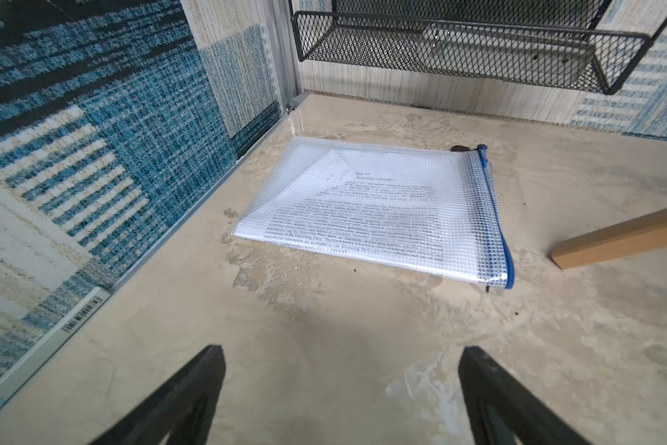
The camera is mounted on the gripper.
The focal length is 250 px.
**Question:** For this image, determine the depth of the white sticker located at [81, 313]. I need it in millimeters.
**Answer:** The camera sees the white sticker located at [81, 313] at a depth of 197 millimeters.

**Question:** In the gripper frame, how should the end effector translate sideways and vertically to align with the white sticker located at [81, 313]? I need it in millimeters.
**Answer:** The in-plane displacement from the gripper axis to the white sticker located at [81, 313] amounts to 209 millimeters left and 65 millimeters down.

